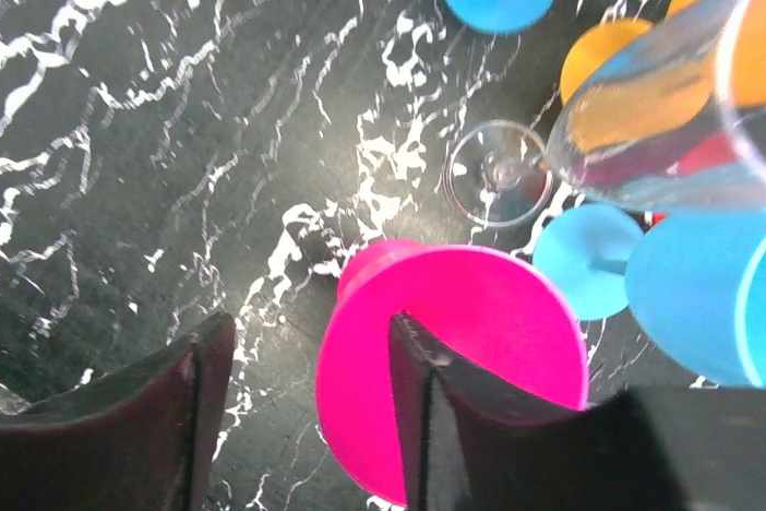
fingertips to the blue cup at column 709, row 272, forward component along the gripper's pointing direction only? 0.013 m forward.
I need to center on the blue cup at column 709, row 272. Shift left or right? Hmm, right.
